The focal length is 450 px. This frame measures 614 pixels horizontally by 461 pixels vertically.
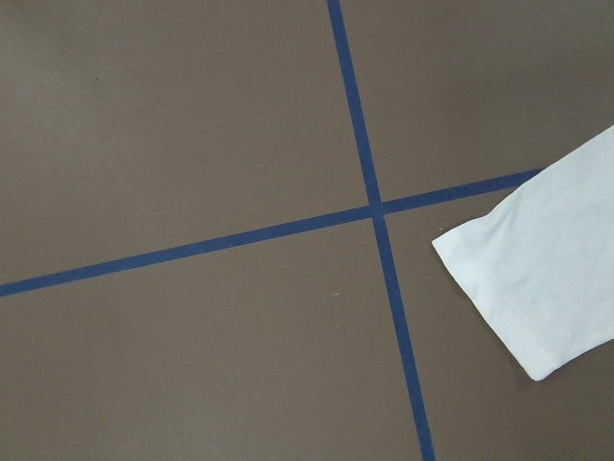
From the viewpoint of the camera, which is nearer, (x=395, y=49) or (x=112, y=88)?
(x=395, y=49)

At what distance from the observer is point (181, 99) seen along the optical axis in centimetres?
37.5

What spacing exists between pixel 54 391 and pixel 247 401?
17.0cm

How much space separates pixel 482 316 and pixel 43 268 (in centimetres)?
37.0

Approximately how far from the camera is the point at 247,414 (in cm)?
36.9

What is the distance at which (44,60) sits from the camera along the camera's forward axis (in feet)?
1.27

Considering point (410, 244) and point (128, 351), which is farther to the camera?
point (128, 351)

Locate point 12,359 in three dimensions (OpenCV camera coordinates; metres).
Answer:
(-0.258, 0.111, 0.389)

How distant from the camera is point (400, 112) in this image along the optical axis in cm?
35.8

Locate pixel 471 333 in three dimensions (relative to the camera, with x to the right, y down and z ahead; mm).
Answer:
(129, 79, 352)

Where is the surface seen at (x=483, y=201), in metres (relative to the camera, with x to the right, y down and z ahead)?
(0.138, -0.025, 0.352)

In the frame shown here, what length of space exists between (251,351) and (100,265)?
0.15 m

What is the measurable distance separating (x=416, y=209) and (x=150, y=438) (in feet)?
0.96

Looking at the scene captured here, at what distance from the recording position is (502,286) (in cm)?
34.9

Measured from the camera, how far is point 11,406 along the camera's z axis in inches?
15.33

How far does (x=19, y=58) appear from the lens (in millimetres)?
390

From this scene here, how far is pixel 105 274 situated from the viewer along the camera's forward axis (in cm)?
38.1

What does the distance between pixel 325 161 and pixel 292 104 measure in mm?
55

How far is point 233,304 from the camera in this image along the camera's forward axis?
1.215 feet

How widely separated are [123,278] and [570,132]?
38.0cm
